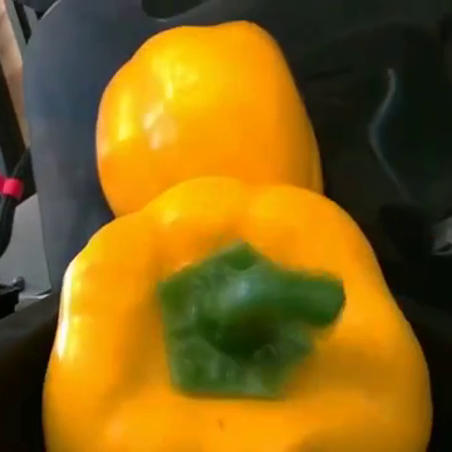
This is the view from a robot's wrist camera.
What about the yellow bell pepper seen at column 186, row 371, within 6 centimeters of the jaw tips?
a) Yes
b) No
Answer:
a
